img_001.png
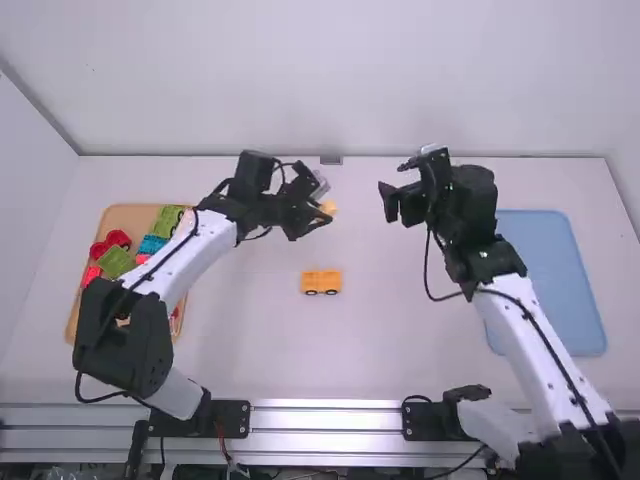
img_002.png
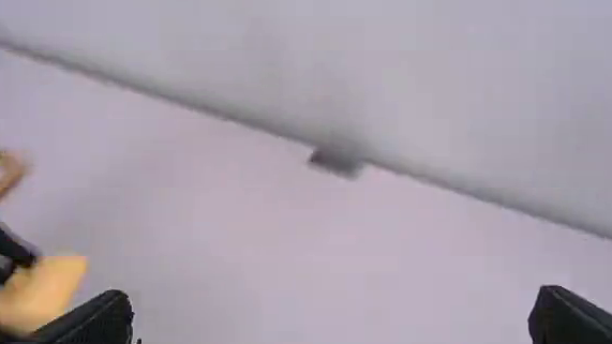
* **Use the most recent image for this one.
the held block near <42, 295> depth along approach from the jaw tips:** 69 millimetres
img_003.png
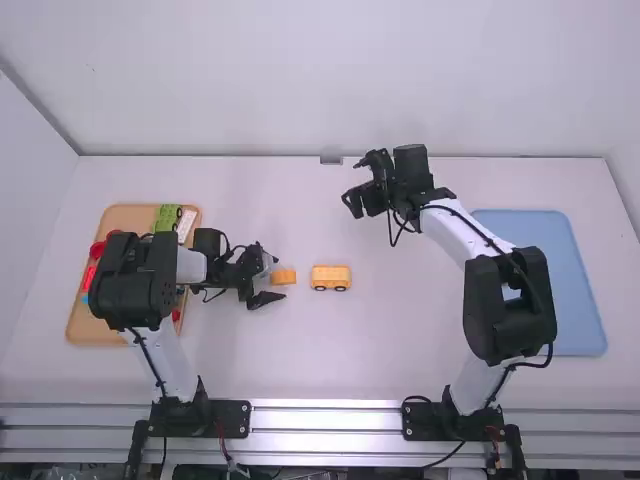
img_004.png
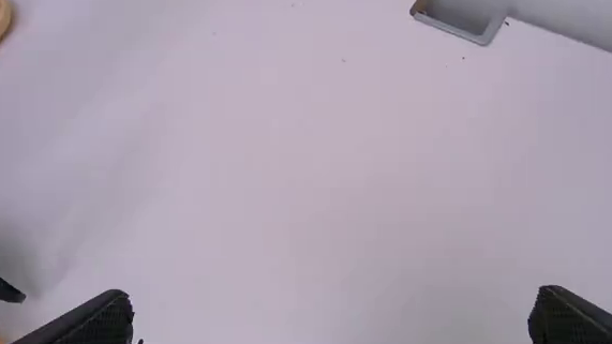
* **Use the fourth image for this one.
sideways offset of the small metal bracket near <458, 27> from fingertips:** right: 93 millimetres
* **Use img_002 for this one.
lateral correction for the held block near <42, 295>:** left
